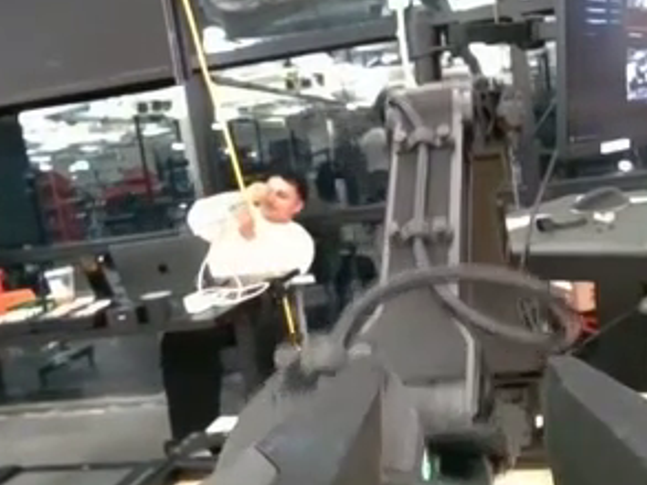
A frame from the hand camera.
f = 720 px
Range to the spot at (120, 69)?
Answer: Its depth is about 3552 mm.
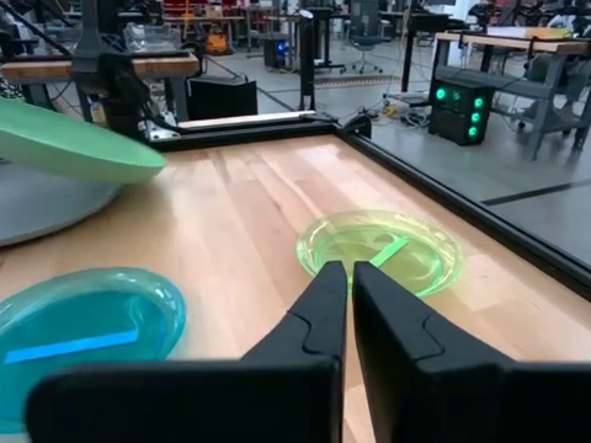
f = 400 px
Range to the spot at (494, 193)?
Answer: Its depth is about 2487 mm.
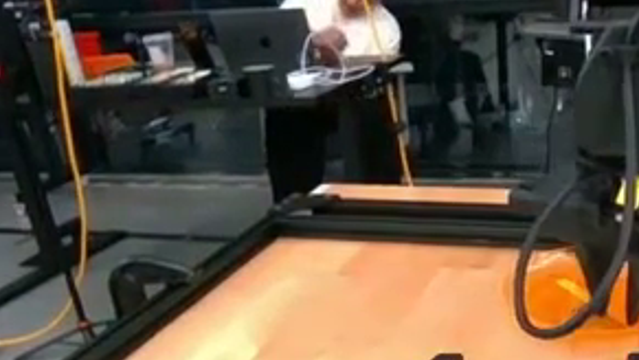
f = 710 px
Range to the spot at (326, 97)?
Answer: Its depth is about 2141 mm.
